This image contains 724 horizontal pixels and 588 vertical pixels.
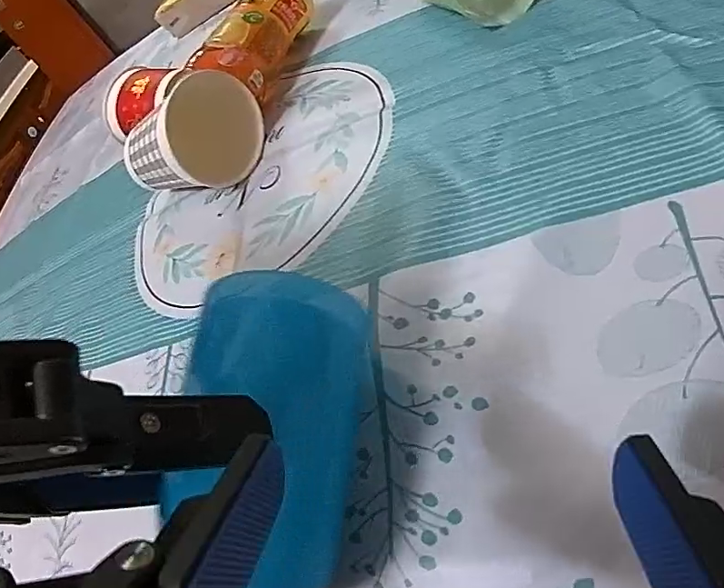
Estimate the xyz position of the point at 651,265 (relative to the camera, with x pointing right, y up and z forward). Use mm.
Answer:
(101, 10, 176)

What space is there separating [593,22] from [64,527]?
1.341 ft

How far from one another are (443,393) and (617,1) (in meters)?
0.24

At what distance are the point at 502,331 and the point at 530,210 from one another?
5.5 cm

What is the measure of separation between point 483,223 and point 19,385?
0.606 ft

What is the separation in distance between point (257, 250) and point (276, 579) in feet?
0.60

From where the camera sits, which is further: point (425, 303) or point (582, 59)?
point (582, 59)

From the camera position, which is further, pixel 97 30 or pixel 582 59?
pixel 97 30

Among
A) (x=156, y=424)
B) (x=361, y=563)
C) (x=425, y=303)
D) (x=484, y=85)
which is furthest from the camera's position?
(x=484, y=85)

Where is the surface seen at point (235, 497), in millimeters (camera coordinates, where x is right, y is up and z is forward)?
(-25, -38, 98)

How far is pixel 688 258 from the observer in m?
0.17

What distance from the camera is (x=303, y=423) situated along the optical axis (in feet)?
0.52

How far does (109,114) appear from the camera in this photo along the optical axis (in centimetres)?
41.1

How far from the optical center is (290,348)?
16.5 centimetres

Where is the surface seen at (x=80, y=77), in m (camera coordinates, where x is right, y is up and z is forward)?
(-0.491, 0.359, 0.812)

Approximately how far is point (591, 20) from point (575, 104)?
0.07m

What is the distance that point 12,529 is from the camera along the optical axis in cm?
29.4

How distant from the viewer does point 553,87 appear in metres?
0.25

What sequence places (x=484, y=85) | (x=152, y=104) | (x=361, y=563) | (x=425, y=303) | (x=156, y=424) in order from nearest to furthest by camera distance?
(x=156, y=424), (x=361, y=563), (x=425, y=303), (x=484, y=85), (x=152, y=104)

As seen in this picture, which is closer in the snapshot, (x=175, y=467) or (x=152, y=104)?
(x=175, y=467)

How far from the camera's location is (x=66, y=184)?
0.55 meters

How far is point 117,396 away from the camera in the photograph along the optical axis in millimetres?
113

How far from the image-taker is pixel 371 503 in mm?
185
